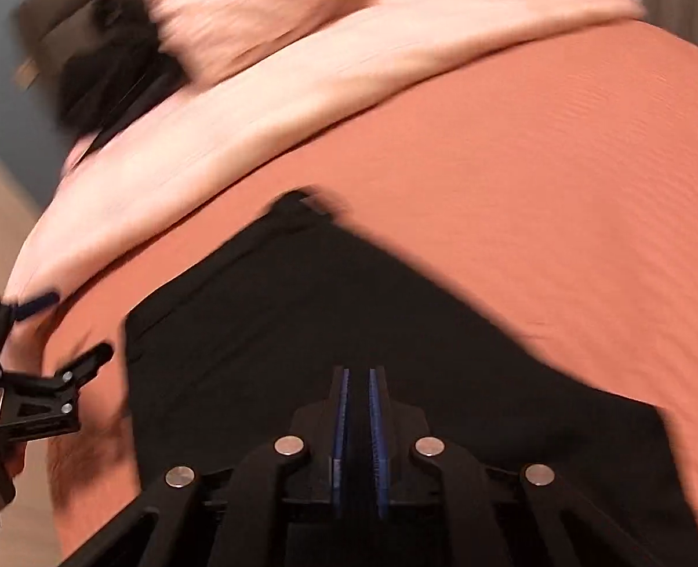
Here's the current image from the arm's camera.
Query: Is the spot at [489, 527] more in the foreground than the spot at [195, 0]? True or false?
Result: True
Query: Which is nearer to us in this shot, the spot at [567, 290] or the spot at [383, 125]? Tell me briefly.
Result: The spot at [567, 290] is in front.
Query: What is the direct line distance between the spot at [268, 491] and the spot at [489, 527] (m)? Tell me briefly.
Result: ~0.040 m
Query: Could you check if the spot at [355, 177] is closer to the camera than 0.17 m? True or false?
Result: False
